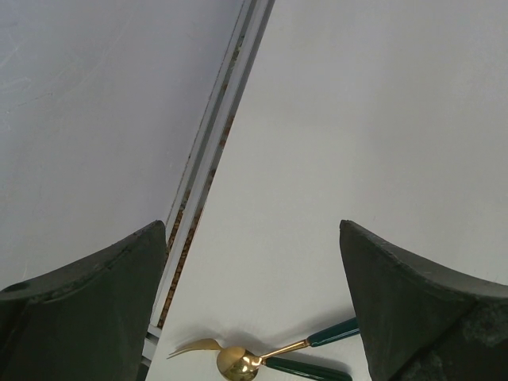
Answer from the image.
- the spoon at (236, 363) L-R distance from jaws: 1.8cm to the left
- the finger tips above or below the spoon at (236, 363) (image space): above
